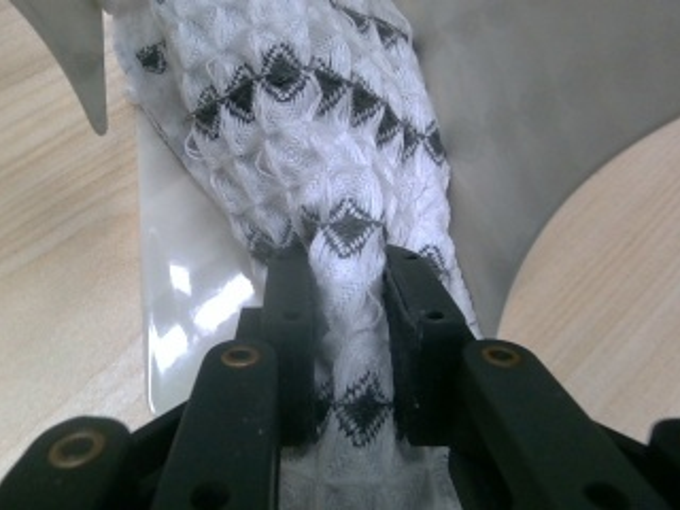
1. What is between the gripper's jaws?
White fabric with a dark pattern
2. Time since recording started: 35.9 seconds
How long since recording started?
It has been 35.9 seconds since recording started.
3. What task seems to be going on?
A gripper seems to be grasping or moving a piece of fabric.
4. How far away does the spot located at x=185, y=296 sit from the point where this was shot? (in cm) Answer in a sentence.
Looking through the camera, the spot located at x=185, y=296 is about 11.7 centimetres away.
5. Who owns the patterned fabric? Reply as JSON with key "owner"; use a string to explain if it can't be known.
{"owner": "can't tell from the photo"}
